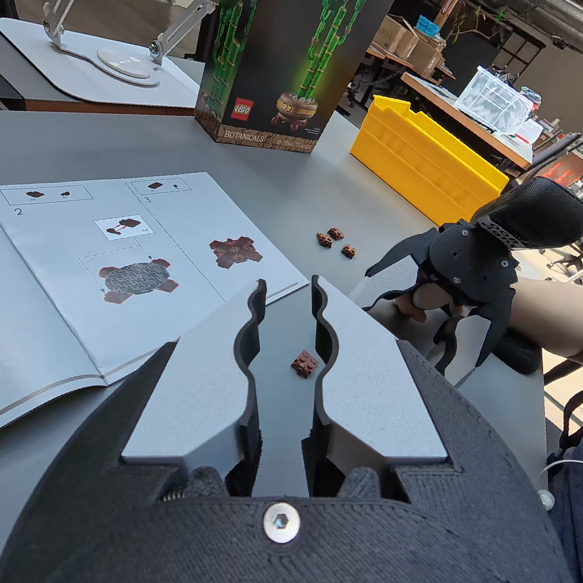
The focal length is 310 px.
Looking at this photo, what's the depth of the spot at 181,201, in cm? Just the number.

31

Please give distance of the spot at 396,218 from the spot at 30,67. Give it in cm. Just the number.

51

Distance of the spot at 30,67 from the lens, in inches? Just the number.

13

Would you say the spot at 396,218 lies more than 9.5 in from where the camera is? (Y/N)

Y

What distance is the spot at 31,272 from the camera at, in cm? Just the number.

20

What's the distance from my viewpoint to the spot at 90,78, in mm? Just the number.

375

